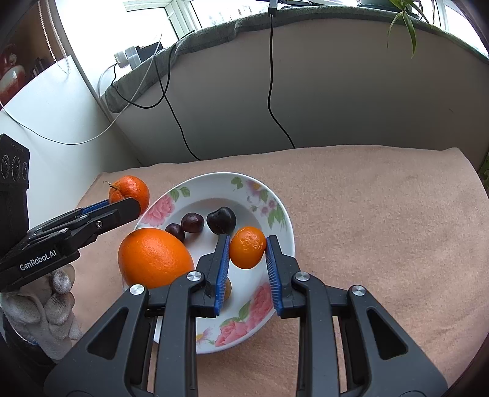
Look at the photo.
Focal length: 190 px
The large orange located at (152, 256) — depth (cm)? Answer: 12.3 cm.
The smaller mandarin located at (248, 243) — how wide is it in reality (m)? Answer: 0.021 m.
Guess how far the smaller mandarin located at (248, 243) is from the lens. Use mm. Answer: 111 mm.
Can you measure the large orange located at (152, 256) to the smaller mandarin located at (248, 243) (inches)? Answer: 3.0 in.
